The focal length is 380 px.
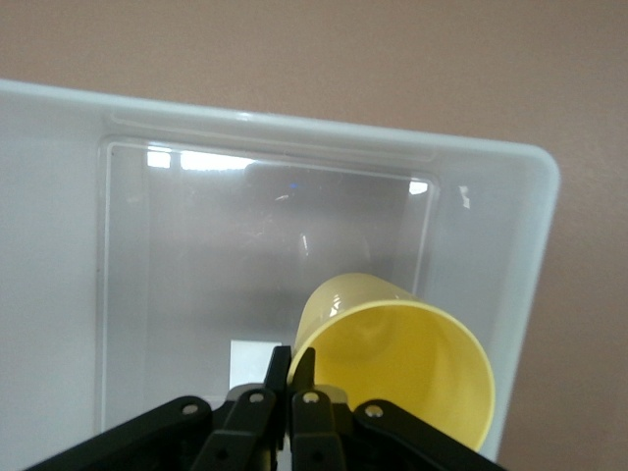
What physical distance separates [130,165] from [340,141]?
0.455 feet

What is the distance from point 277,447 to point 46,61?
256 mm

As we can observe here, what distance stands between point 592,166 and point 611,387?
16.5 centimetres

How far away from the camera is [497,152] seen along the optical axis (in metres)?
0.157

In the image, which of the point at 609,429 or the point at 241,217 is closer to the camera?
the point at 241,217

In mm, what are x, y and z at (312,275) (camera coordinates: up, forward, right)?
(-24, 258, -3)

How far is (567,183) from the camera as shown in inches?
10.04

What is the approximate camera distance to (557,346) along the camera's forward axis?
0.901ft

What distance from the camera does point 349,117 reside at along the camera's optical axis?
0.243 metres

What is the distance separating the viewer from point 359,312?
218mm

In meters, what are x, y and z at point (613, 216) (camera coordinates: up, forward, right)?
(0.016, 0.260, 0.205)

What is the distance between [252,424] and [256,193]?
0.549ft

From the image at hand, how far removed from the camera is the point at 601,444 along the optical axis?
289 millimetres

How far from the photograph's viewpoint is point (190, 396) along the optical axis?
0.115 metres

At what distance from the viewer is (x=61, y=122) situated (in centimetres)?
19.7

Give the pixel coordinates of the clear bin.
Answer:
(294, 128)

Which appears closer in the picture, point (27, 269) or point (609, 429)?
point (27, 269)
